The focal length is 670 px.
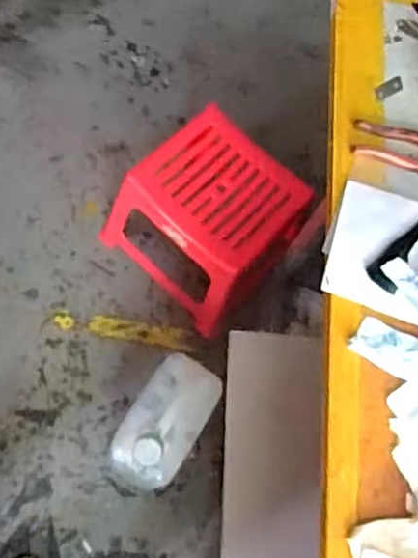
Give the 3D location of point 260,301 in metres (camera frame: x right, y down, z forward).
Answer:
(0.096, 0.039, 1.262)

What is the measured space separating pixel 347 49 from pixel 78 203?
0.760 metres

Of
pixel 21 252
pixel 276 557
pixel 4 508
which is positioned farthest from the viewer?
pixel 21 252

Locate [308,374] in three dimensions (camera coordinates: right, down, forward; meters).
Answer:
(0.155, 0.145, 1.055)

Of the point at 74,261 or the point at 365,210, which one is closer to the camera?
the point at 365,210

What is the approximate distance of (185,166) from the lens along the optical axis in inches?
47.16

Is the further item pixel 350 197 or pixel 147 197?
pixel 147 197

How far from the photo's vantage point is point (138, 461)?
3.318 feet

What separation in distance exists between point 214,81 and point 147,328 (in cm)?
62.4

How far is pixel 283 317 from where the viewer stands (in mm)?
1231

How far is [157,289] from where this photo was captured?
4.437 ft

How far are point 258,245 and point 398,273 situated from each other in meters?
0.512

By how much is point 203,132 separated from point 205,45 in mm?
468

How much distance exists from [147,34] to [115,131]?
266 millimetres

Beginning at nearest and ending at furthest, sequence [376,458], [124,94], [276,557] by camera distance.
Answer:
1. [376,458]
2. [276,557]
3. [124,94]

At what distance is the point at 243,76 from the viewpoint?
5.155ft

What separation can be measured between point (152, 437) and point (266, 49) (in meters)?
1.007

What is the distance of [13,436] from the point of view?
4.006ft

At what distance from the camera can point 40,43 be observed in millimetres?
1524

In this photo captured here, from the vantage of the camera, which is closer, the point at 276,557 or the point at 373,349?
the point at 373,349

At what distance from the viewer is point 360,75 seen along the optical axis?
2.537ft

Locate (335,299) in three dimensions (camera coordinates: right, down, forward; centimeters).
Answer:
(12.5, 1.9, 66.5)

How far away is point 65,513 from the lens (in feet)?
3.915
